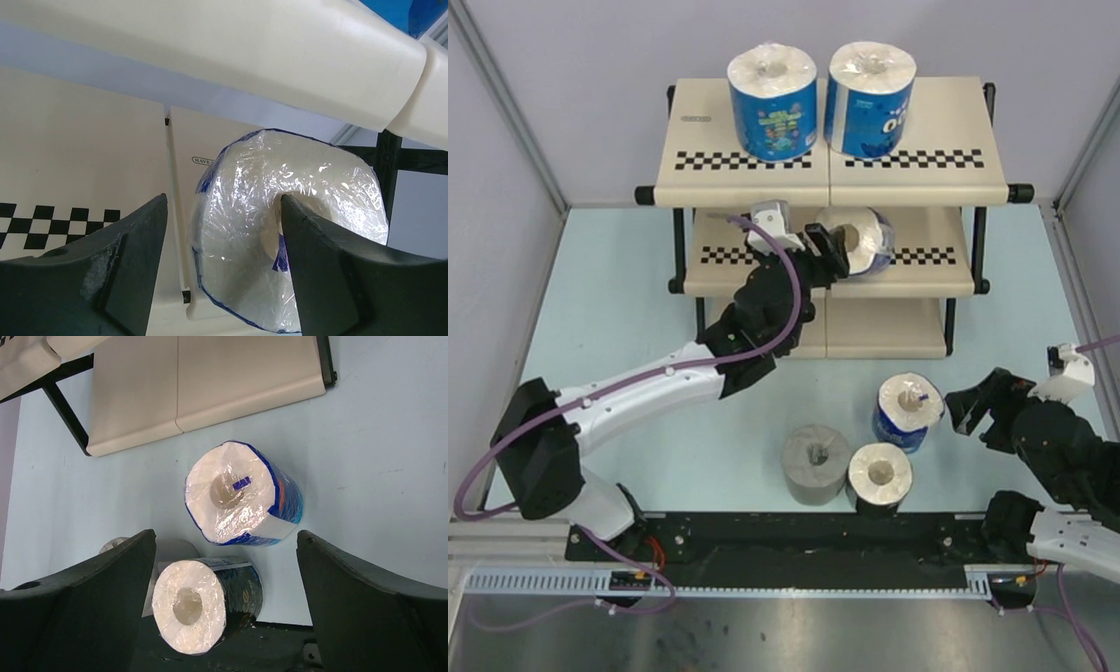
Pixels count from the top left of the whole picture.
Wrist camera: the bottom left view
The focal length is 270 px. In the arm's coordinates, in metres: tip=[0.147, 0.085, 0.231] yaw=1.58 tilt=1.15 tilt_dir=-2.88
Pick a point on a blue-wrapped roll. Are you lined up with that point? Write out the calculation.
Blue-wrapped roll: pixel (241, 494)
Going straight down, the gripper lands at: (315, 548)
Offset right in the picture ≈ -0.042 m
Offset up in the picture ≈ 0.050 m
Picture right, in the arm's axes = (cos(yaw), sin(yaw)) = (cos(1.58), sin(1.58)) = (-0.009, 1.000)
Picture up, in the arm's axes = (-sin(yaw), cos(yaw)) = (-1.000, -0.009)
Move = offset right × picture right + offset up × picture up = -0.042 × (-0.009, 1.000) + 0.050 × (-1.000, -0.009) = (-0.050, -0.042) m
Target = tip + move = (0.147, 0.085) + (-0.050, -0.042) = (0.097, 0.043) m
Distance to move = √((-0.050)² + (-0.042)²) = 0.065 m
Lined up (within 0.02 m)? 0.065 ≥ 0.02, so no
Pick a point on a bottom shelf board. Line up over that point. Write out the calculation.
Bottom shelf board: pixel (202, 384)
Going straight down, the gripper lands at: (315, 548)
Offset right in the picture ≈ -0.147 m
Offset up in the picture ≈ 0.256 m
Picture right, in the arm's axes = (cos(yaw), sin(yaw)) = (cos(1.58), sin(1.58)) = (-0.009, 1.000)
Picture up, in the arm's axes = (-sin(yaw), cos(yaw)) = (-1.000, -0.009)
Move = offset right × picture right + offset up × picture up = -0.147 × (-0.009, 1.000) + 0.256 × (-1.000, -0.009) = (-0.255, -0.149) m
Target = tip + move = (0.147, 0.085) + (-0.255, -0.149) = (-0.108, -0.064) m
Distance to move = √((-0.255)² + (-0.149)²) = 0.295 m
Already lined up (within 0.02 m)? 0.295 ≥ 0.02, so no
